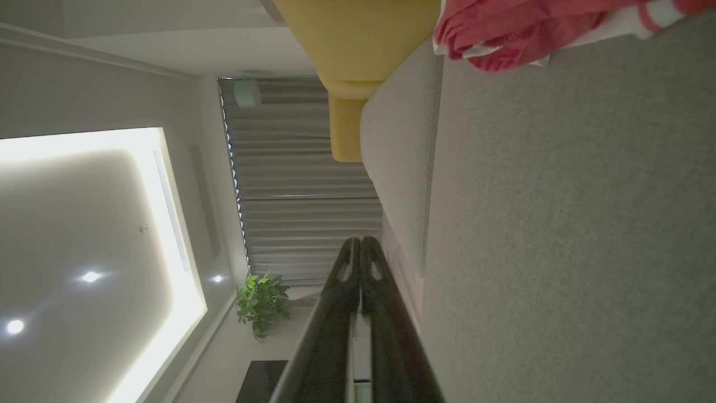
Q1. Distance of the spot at pixel <321, 201> from the lens? [meters]
A1. 3.82

Q2. Between the leafy green plant @ <260, 301> and the pleated grey curtain @ <301, 184>, what's the distance? [meters]
A2. 1.58

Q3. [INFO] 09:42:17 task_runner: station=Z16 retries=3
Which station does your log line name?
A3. Station Z16

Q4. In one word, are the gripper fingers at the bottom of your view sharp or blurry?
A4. Blurry

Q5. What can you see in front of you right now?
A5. I see a room turned on its side, with a grey upholstered surface, red and white fabric, something yellow, a grey curtain, a green plant and a lit ceiling, with dark gripper fingers in front.

